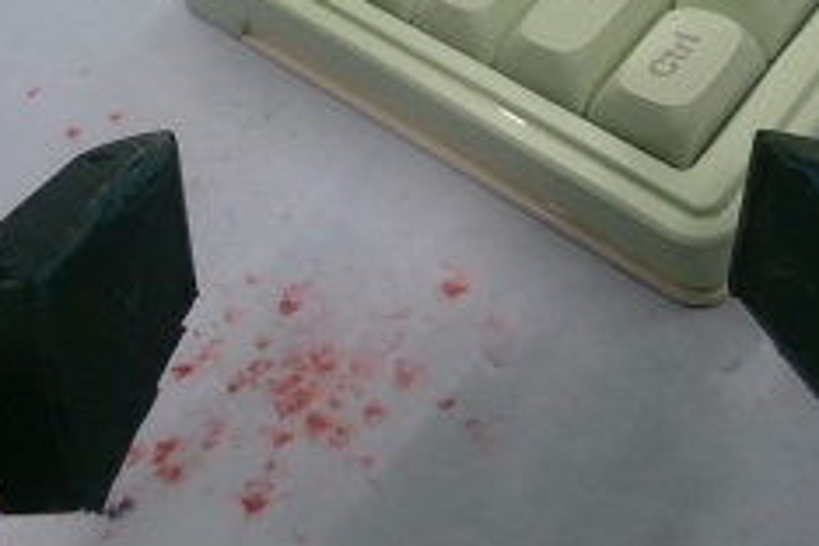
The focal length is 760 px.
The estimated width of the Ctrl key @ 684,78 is 0.022 meters.
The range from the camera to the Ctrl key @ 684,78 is 0.110 meters.
